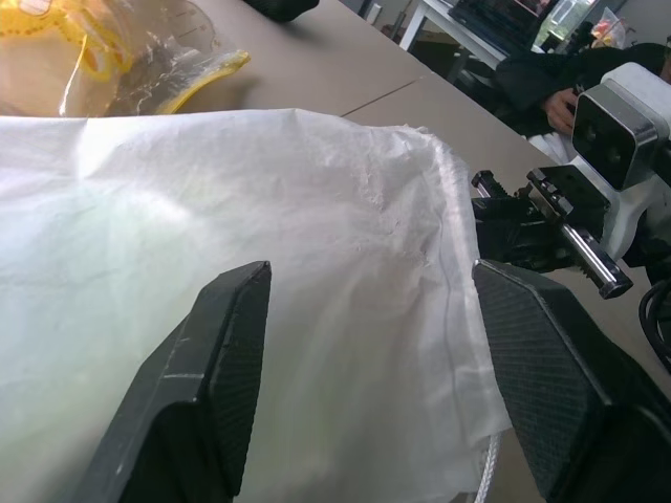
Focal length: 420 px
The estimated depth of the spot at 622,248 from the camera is 0.22 metres.
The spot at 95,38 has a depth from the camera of 0.20 metres.
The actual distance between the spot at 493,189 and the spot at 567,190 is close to 0.04 metres.
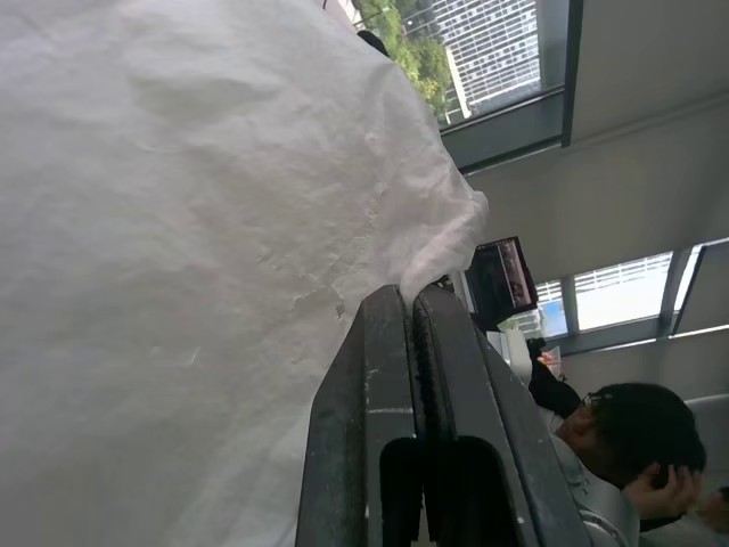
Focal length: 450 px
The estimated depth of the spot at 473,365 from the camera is 0.07 metres.
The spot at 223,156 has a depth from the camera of 0.12 metres.
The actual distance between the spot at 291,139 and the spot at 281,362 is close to 0.06 metres.
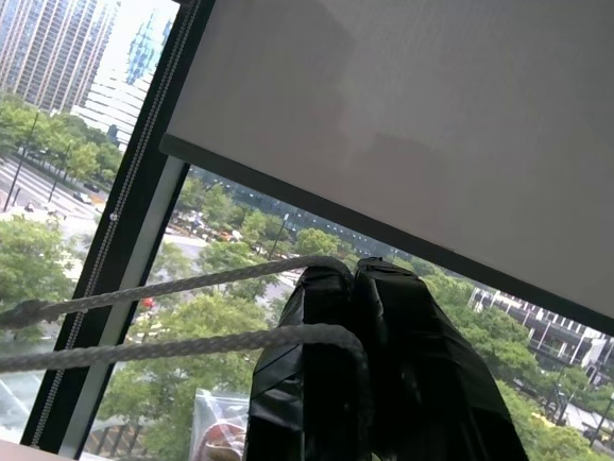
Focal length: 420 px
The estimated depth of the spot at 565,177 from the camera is 0.61 metres.
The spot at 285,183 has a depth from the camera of 0.55 metres.
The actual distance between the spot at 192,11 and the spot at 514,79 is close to 0.43 metres.
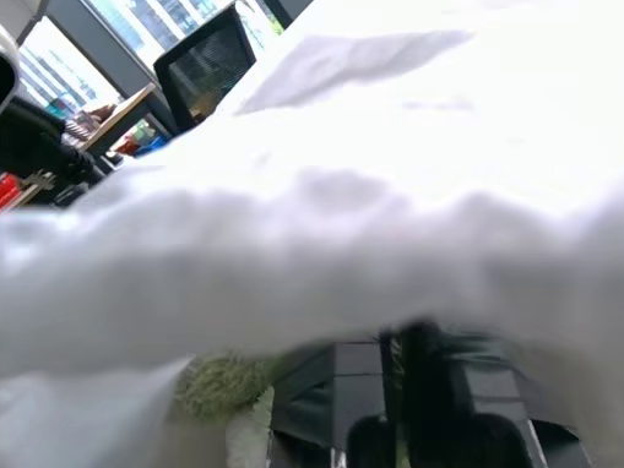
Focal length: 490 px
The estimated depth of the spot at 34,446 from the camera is 0.13 metres.
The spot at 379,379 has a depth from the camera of 0.06 metres.
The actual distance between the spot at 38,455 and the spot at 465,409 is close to 0.12 metres.
